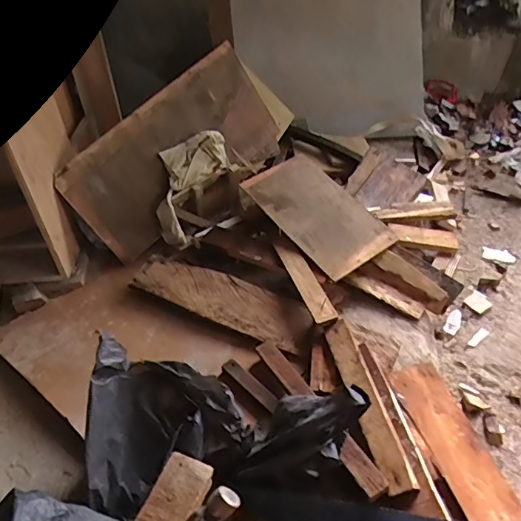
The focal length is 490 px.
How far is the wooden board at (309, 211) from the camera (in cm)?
110.6
